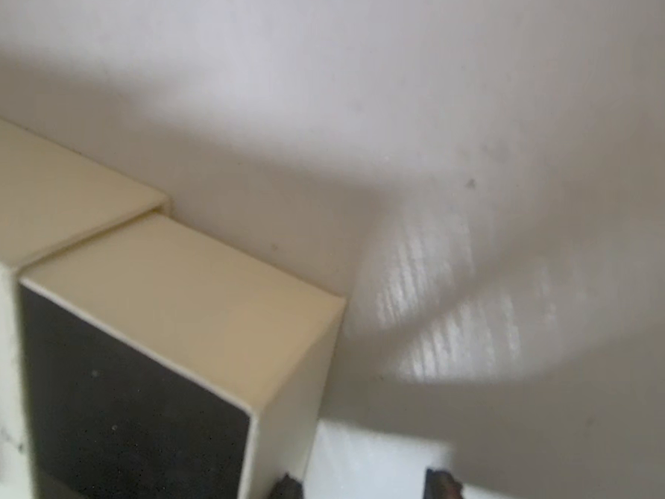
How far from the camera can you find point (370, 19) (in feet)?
0.239

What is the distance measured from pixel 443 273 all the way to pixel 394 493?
49 mm

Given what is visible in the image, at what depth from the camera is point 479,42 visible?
0.069 metres

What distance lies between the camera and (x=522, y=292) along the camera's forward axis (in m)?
0.080

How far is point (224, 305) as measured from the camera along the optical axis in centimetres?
8.4

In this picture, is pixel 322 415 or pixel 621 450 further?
pixel 322 415

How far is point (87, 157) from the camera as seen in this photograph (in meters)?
0.106

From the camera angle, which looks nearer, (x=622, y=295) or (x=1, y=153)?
(x=622, y=295)

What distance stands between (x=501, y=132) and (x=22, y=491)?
0.359 ft

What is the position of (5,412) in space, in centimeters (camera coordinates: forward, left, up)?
(9.5, 6.0, -2.8)

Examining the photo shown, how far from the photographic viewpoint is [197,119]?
92mm

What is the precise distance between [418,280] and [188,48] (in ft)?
0.180

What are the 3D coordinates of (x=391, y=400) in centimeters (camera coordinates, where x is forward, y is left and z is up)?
(9.9, -1.2, -2.7)

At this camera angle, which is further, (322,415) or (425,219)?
(322,415)

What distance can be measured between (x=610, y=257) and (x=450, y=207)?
24 millimetres

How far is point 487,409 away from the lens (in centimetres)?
9.0

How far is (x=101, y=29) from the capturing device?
0.093m

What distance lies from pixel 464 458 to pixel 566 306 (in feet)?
0.118

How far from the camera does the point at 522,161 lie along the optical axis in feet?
0.237

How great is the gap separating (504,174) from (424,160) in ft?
0.040

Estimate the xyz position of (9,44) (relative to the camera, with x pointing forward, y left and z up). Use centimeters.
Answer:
(10.4, 6.6, 3.9)
